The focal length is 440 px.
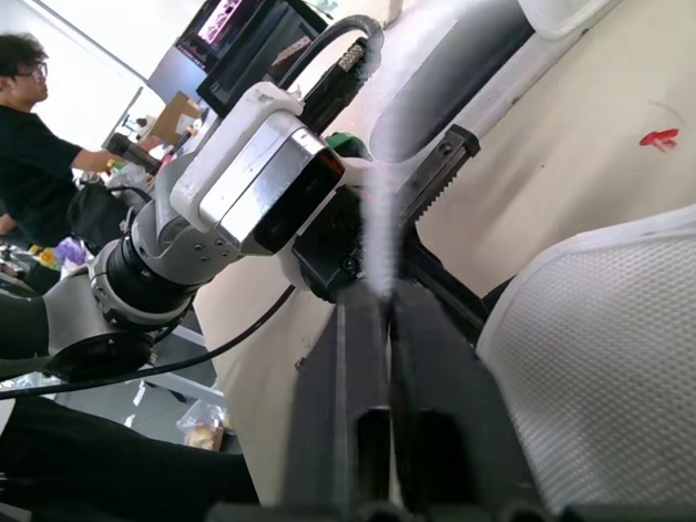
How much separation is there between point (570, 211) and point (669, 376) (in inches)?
4.51

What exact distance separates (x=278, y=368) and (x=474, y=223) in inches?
6.28

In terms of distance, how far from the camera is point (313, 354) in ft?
0.242

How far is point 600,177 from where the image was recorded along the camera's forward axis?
0.613 ft

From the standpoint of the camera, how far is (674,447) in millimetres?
88

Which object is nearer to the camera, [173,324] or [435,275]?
[435,275]

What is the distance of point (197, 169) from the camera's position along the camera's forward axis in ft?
0.440

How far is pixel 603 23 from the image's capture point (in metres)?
0.229

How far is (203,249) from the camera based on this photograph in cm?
25.2

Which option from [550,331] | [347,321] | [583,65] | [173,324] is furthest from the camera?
[173,324]

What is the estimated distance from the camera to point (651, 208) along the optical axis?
16.4 cm

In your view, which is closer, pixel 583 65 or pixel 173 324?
pixel 583 65

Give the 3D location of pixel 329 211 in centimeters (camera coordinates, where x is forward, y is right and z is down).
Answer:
(16.3, -0.7, -1.9)

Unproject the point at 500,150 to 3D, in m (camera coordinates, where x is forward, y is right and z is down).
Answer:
(0.243, 0.086, -0.062)

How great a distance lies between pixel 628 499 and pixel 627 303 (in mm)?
43

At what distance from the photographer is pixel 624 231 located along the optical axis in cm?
11.1

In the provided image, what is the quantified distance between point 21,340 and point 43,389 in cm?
3.4
